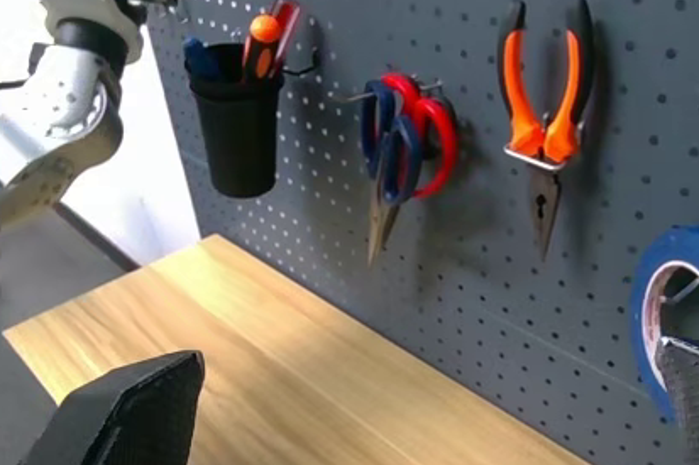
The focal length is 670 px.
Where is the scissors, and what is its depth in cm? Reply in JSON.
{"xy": [401, 119], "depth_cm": 46.0}
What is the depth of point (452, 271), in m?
0.584
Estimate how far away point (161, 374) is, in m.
0.087
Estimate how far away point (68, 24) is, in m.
0.416
